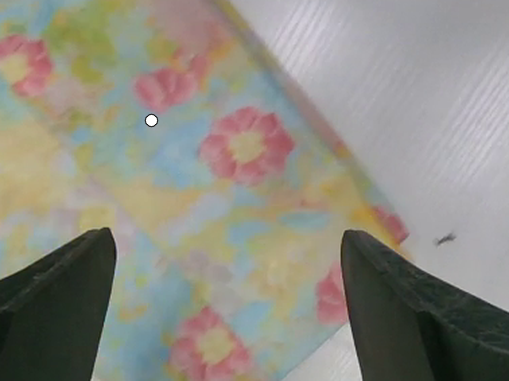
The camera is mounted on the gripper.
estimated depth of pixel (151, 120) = 322 millimeters
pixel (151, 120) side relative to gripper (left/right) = left
